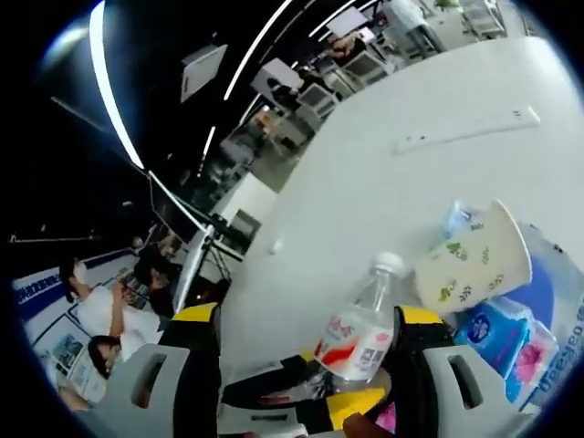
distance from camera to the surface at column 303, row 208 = 18.7 inches
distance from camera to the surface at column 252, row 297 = 16.4 inches
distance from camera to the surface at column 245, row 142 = 186.2 inches
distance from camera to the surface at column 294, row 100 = 110.1 inches
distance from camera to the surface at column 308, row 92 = 94.5 inches
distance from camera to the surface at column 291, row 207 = 21.2 inches
